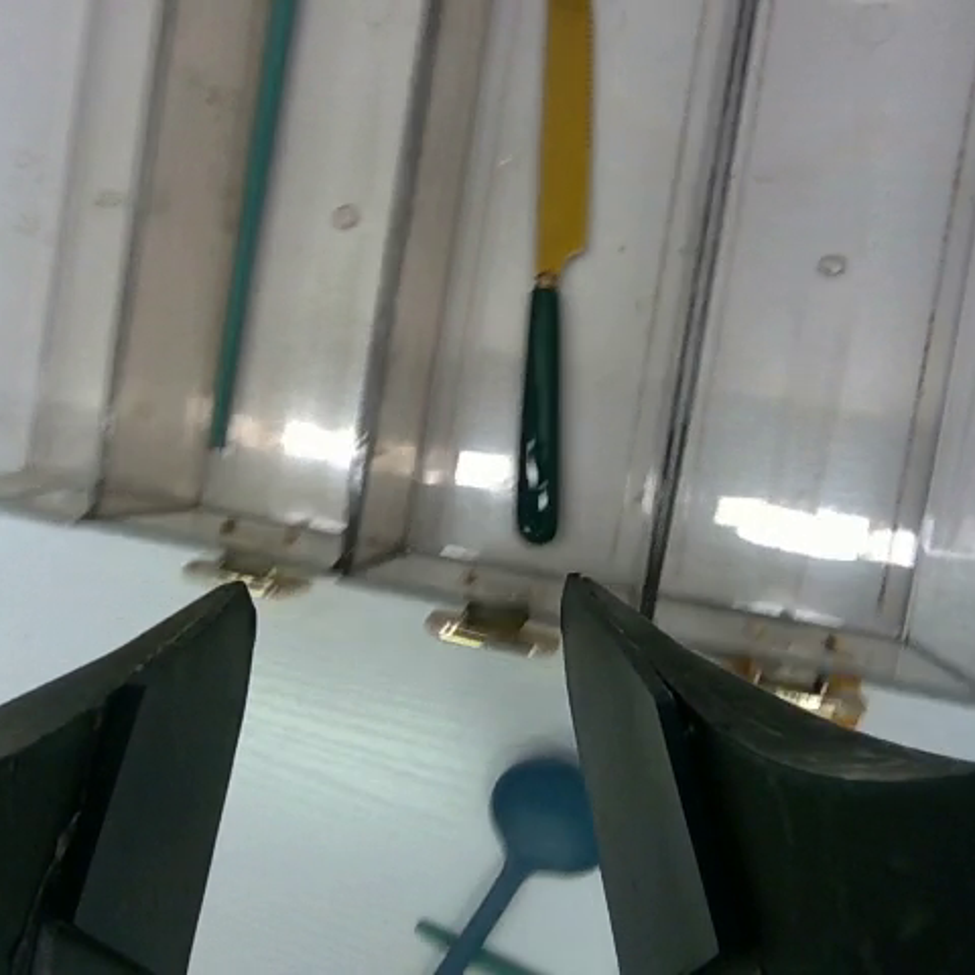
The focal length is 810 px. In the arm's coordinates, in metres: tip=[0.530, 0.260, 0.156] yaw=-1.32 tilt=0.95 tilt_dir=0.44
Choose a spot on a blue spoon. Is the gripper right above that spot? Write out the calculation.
Blue spoon: pixel (541, 811)
Where the gripper would land: (505, 570)
Error right in the picture ≈ 0.009 m
Error up in the picture ≈ -0.075 m
Picture right, in the arm's axes = (cos(yaw), sin(yaw)) = (cos(-1.32), sin(-1.32)) = (0.248, -0.969)
Picture up, in the arm's axes = (-sin(yaw), cos(yaw)) = (0.969, 0.248)
Move = error right * picture right + error up * picture up = 0.009 * (0.248, -0.969) + (-0.075) * (0.969, 0.248) = (-0.070, -0.027) m
New position = tip + move = (0.530, 0.260) + (-0.070, -0.027) = (0.460, 0.233) m
Distance to move = sqrt((-0.070)^2 + (-0.027)^2) = 0.075 m
Lined up (within 0.02 m)? 0.075 >= 0.02, so no
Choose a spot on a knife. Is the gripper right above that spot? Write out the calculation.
Knife: pixel (567, 72)
Where the gripper would land: (505, 570)
Error right in the picture ≈ 0.023 m
Error up in the picture ≈ 0.155 m
Picture right, in the arm's axes = (cos(yaw), sin(yaw)) = (cos(-1.32), sin(-1.32)) = (0.248, -0.969)
Picture up, in the arm's axes = (-sin(yaw), cos(yaw)) = (0.969, 0.248)
Move = error right * picture right + error up * picture up = 0.023 * (0.248, -0.969) + 0.155 * (0.969, 0.248) = (0.156, 0.016) m
New position = tip + move = (0.530, 0.260) + (0.156, 0.016) = (0.686, 0.276) m
Distance to move = sqrt(0.156^2 + 0.016^2) = 0.157 m
Lined up (within 0.02 m)? 0.157 >= 0.02, so no
